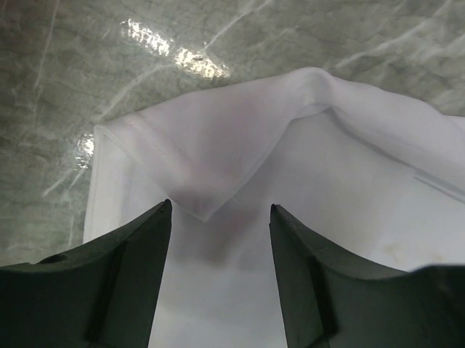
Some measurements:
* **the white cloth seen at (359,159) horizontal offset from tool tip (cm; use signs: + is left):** -8
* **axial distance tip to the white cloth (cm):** 3
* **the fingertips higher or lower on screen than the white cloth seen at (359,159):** lower
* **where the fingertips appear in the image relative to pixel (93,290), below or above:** above
